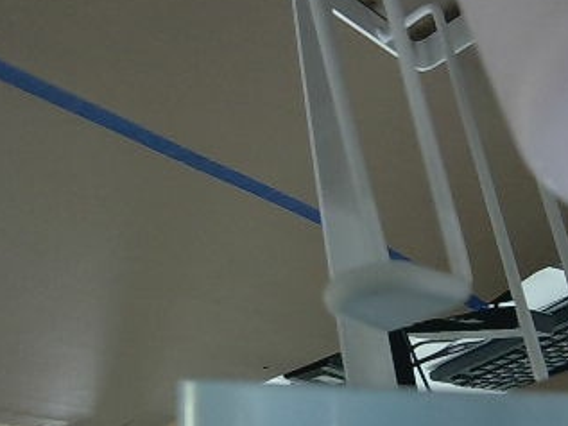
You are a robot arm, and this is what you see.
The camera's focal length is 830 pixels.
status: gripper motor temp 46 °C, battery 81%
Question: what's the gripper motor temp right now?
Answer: 46 °C

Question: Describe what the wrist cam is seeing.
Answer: A tilted close-up of white rods or prongs, one with a rounded end plate, in front of a brownish surface with a blue stripe, with dark mesh-like items at lower right.

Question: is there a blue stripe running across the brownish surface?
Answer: Yes, a blue diagonal one.

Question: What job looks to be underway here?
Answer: Not certain, but it looks like working with something at a white prong rack.

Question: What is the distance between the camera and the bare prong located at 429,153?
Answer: 0.174 m.

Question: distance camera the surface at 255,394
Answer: Roughly 0.105 m from the viewpoint.

